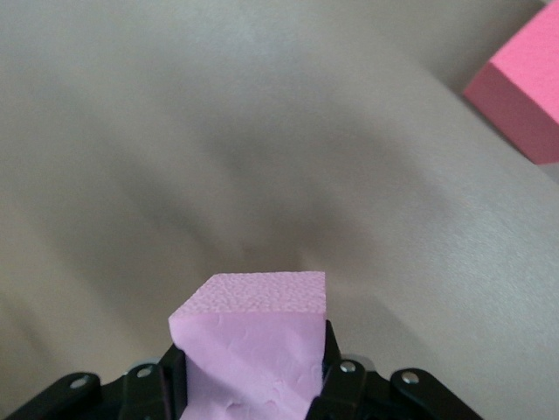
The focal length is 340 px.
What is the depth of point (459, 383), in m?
0.213
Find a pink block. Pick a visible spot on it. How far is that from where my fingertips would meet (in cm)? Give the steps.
Where the fingertips would meet: pixel (259, 334), depth ≈ 16.4 cm
Pink block: pixel (249, 332), depth ≈ 12.3 cm
Ahead = object depth − fingertip depth = 12.3 − 16.4 = -4.1 cm
Right of the fingertips ≈ -0.1 cm
Down from the fingertips ≈ -1.6 cm
Total distance = √(ahead² + right² + down²) = √((-4.1)² + (-0.1)² + (-1.6)²) = 4.4 cm
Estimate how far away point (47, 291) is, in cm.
31.1
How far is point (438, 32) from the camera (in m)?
0.202
